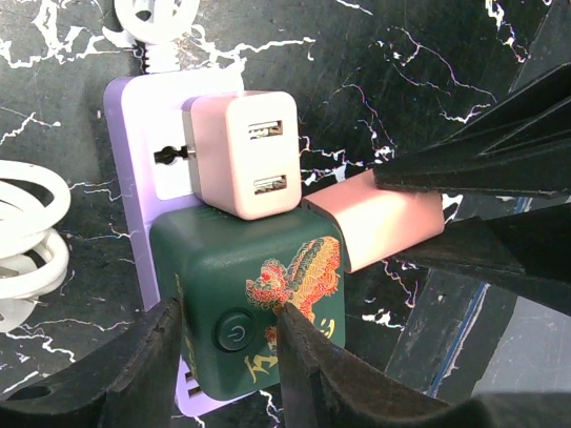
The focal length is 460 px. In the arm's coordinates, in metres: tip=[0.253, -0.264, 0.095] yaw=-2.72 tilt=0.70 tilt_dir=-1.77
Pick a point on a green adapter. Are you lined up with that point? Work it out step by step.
Green adapter: at (239, 267)
Going straight down, the gripper lands at: (225, 310)
Offset right in the image ≈ 0.002 m
Offset up in the image ≈ 0.017 m
Image right, in the arm's axes = (cos(yaw), sin(yaw)) = (cos(-2.72), sin(-2.72)) = (-0.912, -0.409)
Image up, in the arm's axes = (-sin(yaw), cos(yaw)) = (0.409, -0.912)
Move = offset right · image right + offset up · image up = 0.002 · (-0.912, -0.409) + 0.017 · (0.409, -0.912) = (0.005, -0.016) m
Goal = tip + move = (0.253, -0.264) + (0.005, -0.016) = (0.258, -0.280) m
Length of the move = √(0.005² + (-0.016)²) = 0.017 m
Lined up (within 0.02 m)? 0.017 < 0.02, so yes
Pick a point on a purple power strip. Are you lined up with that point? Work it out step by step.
Purple power strip: at (146, 99)
Going straight down, the gripper lands at: (225, 310)
Offset right in the image ≈ -0.009 m
Offset up in the image ≈ 0.065 m
Image right, in the arm's axes = (cos(yaw), sin(yaw)) = (cos(-2.72), sin(-2.72)) = (-0.912, -0.409)
Image up, in the arm's axes = (-sin(yaw), cos(yaw)) = (0.409, -0.912)
Move = offset right · image right + offset up · image up = -0.009 · (-0.912, -0.409) + 0.065 · (0.409, -0.912) = (0.035, -0.056) m
Goal = tip + move = (0.253, -0.264) + (0.035, -0.056) = (0.288, -0.320) m
Length of the move = √(0.035² + (-0.056)²) = 0.066 m
Lined up (within 0.02 m)? 0.066 ≥ 0.02, so no
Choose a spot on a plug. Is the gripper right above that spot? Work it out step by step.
Plug: at (239, 123)
Going straight down, the gripper lands at: (225, 310)
Offset right in the image ≈ 0.009 m
Offset up in the image ≈ 0.059 m
Image right, in the arm's axes = (cos(yaw), sin(yaw)) = (cos(-2.72), sin(-2.72)) = (-0.912, -0.409)
Image up, in the arm's axes = (-sin(yaw), cos(yaw)) = (0.409, -0.912)
Move = offset right · image right + offset up · image up = 0.009 · (-0.912, -0.409) + 0.059 · (0.409, -0.912) = (0.016, -0.057) m
Goal = tip + move = (0.253, -0.264) + (0.016, -0.057) = (0.269, -0.321) m
Length of the move = √(0.016² + (-0.057)²) = 0.059 m
Lined up (within 0.02 m)? 0.059 ≥ 0.02, so no
